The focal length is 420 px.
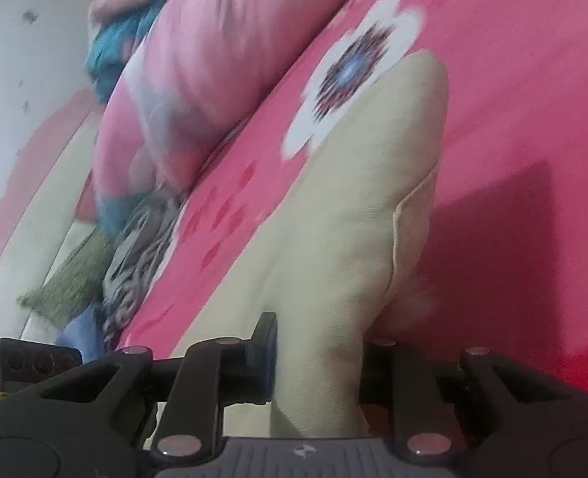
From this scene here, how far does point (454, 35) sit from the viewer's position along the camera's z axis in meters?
0.325

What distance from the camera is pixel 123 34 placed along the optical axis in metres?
0.809

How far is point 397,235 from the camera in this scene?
0.107 m

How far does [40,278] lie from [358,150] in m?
1.475

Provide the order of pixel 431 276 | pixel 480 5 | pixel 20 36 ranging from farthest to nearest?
pixel 20 36 > pixel 480 5 > pixel 431 276

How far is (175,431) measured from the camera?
6.0cm

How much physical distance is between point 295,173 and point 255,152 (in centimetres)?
19.4

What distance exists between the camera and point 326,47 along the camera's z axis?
58.6cm

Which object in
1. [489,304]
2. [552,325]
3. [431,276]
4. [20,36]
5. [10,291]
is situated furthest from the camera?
[20,36]

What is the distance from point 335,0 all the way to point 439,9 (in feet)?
0.963

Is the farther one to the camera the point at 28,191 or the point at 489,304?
the point at 28,191

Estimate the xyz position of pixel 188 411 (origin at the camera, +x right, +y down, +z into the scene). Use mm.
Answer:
(-18, 29, 66)

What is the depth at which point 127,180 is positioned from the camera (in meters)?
0.906

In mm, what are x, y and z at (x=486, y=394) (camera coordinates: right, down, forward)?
(34, 28, 67)

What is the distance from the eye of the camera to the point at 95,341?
84.3cm

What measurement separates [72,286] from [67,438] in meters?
1.254

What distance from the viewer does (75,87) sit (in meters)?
1.774

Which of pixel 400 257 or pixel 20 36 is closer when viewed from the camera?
pixel 400 257

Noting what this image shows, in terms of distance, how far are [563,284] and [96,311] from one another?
0.924 metres

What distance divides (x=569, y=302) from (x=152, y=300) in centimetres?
73.1

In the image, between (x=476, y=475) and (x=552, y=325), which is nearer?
(x=476, y=475)

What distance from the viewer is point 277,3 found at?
59.7 centimetres

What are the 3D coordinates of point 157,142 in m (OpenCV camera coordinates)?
(-0.268, -0.186, 0.795)
